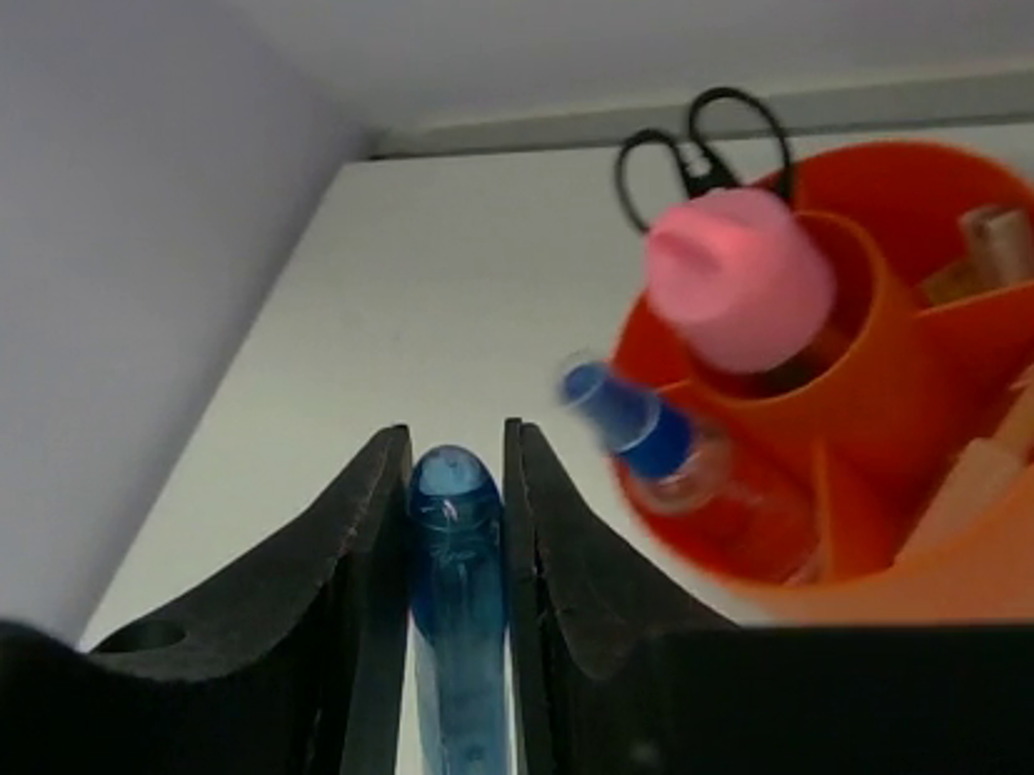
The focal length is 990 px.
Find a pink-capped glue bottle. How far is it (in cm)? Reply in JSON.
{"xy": [743, 281], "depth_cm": 23.9}
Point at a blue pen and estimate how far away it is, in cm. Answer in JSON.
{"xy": [453, 536], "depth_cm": 13.1}
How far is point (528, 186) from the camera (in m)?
0.60
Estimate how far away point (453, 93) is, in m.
0.68
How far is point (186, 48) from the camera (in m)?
0.70
